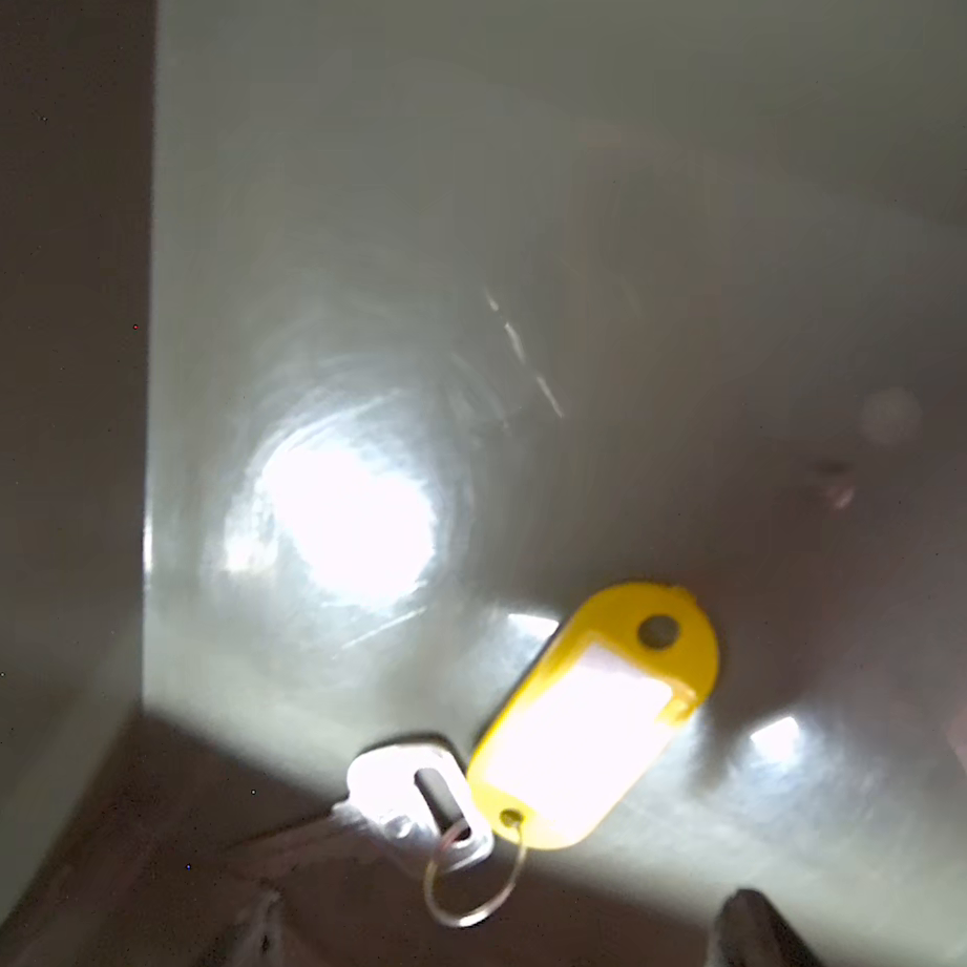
How long would the yellow tag seen at [621, 678] be if I held it up to a ruler? Roughly is fine. Say it as you would aloud. two inches
Report the depth value at the yellow tag seen at [621, 678]. Roughly is fine. Say it as you would aloud. four inches
Is the breadth of the yellow tag seen at [621, 678] smaller than 2 inches? yes
